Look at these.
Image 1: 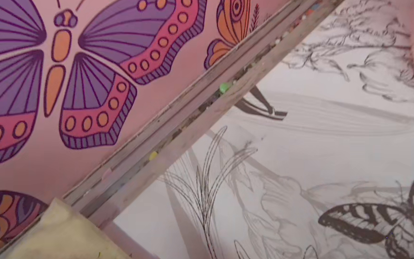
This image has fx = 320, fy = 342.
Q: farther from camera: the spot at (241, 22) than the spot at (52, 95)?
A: yes
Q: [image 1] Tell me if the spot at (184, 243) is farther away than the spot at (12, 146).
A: no
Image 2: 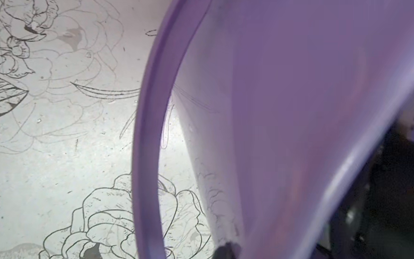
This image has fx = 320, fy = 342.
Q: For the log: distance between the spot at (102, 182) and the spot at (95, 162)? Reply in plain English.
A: They're about 0.016 m apart.
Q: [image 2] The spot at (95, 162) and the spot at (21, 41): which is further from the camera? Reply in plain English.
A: The spot at (95, 162), I'd say.
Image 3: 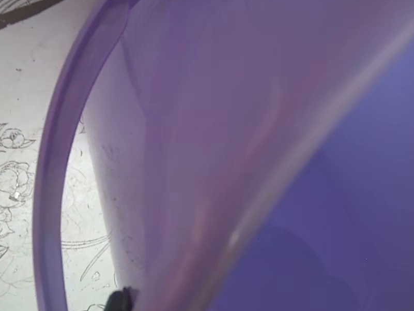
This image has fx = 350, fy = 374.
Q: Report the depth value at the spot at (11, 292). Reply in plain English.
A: Depth: 0.248 m.
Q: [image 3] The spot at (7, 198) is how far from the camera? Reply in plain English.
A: Its depth is about 0.222 m.
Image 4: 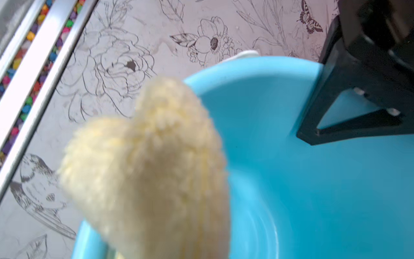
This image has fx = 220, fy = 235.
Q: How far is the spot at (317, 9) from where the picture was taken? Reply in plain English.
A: That's 0.545 m.
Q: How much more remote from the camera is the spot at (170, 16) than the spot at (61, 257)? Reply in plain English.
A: Roughly 0.101 m farther from the camera.
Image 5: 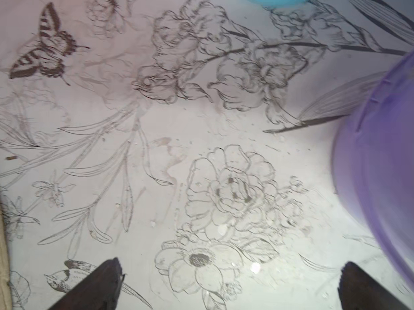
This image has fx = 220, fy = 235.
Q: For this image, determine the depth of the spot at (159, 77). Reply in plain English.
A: Estimated at 0.266 m.
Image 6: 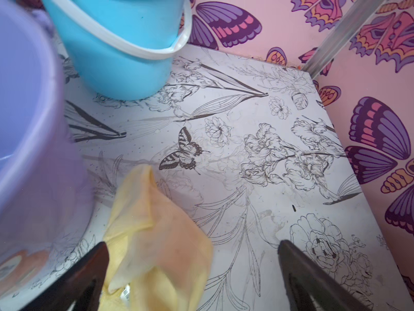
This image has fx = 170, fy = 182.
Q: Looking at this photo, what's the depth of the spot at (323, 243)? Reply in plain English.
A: I'd say 0.294 m.
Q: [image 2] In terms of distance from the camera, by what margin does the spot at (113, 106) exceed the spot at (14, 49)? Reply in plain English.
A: The spot at (113, 106) is farther by 0.030 m.
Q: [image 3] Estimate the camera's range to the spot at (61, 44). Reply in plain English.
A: I'd estimate 0.205 m.
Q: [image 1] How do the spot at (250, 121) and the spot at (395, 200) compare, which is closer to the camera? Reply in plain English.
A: That would be the spot at (395, 200).
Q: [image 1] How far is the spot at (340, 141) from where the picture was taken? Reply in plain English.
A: Estimated at 0.239 m.
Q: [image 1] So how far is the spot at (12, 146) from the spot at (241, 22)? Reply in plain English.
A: My estimate is 0.275 m.
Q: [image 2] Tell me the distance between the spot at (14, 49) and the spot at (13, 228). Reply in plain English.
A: Approximately 0.115 m.
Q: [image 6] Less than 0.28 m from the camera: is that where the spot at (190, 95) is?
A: no
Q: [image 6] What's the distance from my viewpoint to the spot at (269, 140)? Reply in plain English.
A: Close to 0.365 m.
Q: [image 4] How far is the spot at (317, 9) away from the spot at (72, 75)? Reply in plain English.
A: It's about 0.561 m.
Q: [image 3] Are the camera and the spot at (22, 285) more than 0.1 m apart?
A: yes
